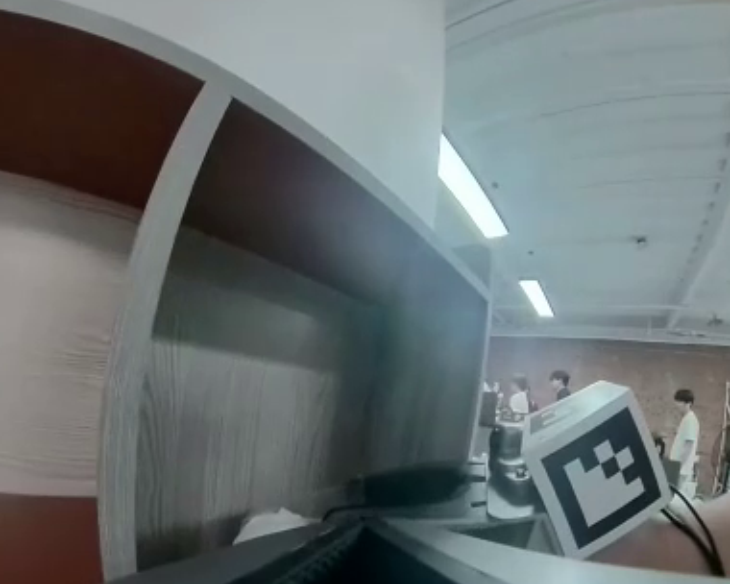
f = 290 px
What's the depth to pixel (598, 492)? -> 9.0 centimetres.
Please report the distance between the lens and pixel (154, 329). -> 17.6 centimetres.
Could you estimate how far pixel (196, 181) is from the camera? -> 15.2 centimetres.
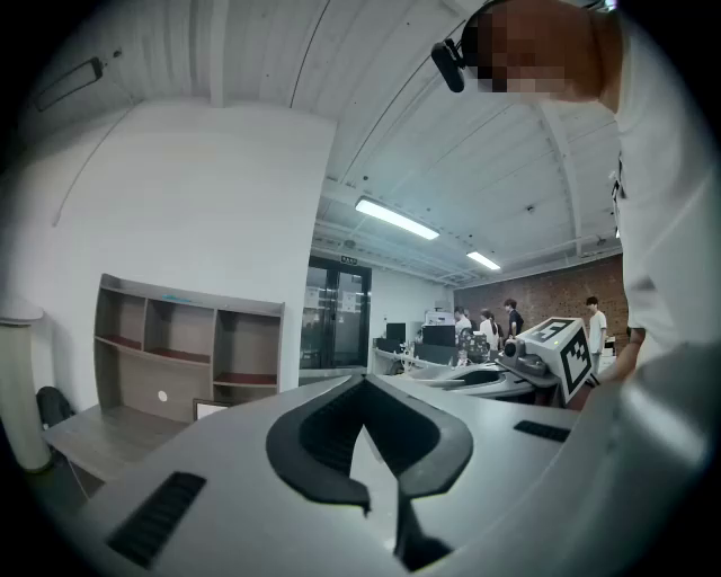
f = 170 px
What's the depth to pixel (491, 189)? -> 164.4 centimetres.
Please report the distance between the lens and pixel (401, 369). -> 318.6 centimetres.
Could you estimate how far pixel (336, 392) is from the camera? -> 8.4 centimetres.
